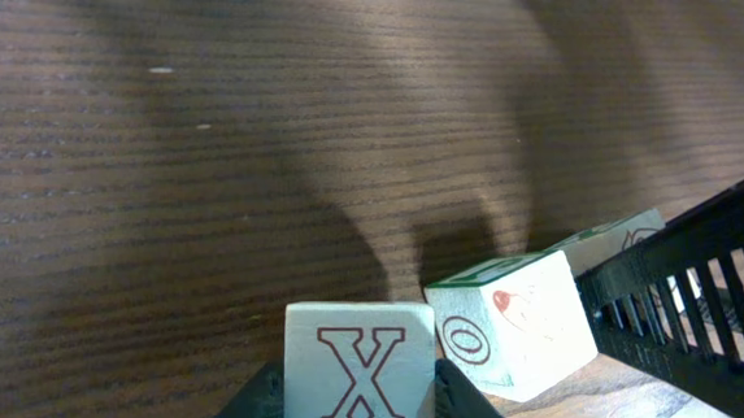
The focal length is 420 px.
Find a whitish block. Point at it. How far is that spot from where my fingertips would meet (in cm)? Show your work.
Where the fingertips would meet: pixel (352, 384), depth ≈ 9.5 cm
Whitish block: pixel (357, 344), depth ≈ 8.5 cm
Forward = object depth − fingertip depth = 8.5 − 9.5 = -1.0 cm
Right of the fingertips ≈ 0.1 cm
Down from the fingertips ≈ -1.2 cm
Straight-line distance = √(forward² + right² + down²) = √((-1.0)² + 0.1² + (-1.2)²) = 1.6 cm
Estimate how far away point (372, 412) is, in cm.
8.3
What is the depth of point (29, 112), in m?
0.097
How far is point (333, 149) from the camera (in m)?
0.125
